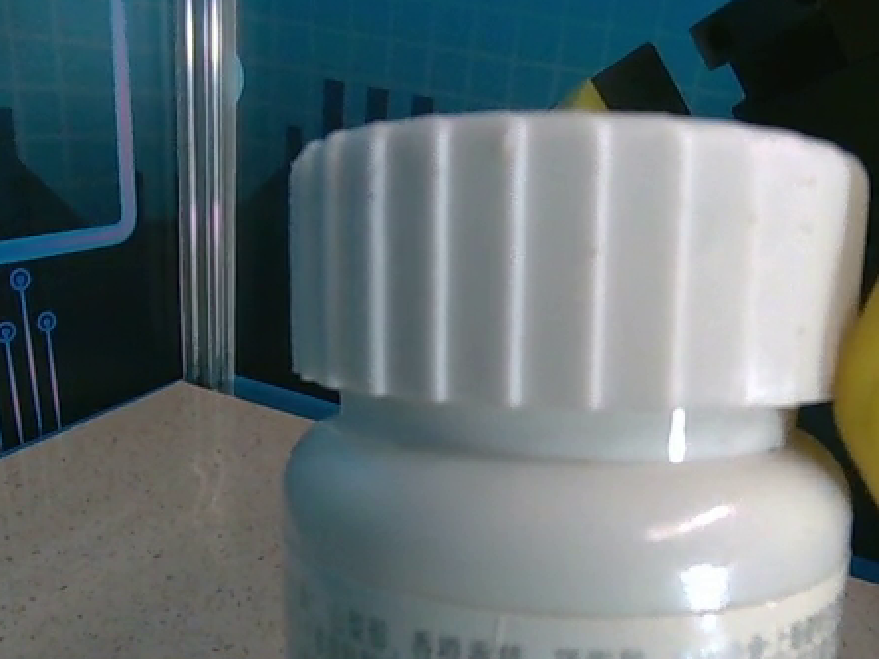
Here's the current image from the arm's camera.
**Is the ribbed white cap seen at [497, 259] less wide than 3 cm? Answer yes or no.**
Yes.

**Compared to the ribbed white cap seen at [497, 259], is the white plastic bottle down or up on screen?**
Down.

